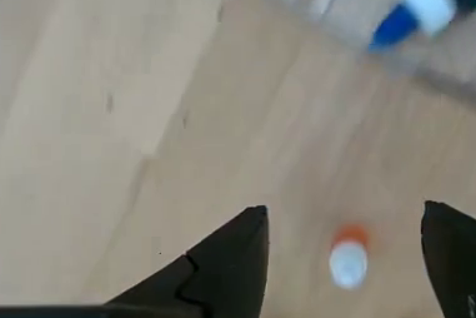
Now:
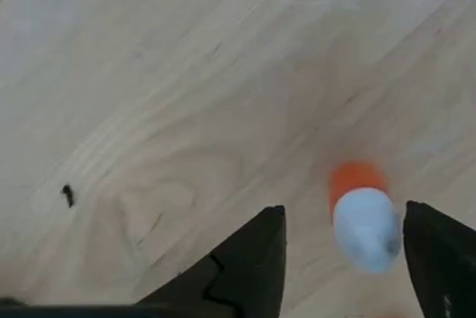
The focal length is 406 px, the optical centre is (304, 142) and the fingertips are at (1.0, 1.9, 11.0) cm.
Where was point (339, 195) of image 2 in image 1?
[334, 247]
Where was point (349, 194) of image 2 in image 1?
[339, 245]
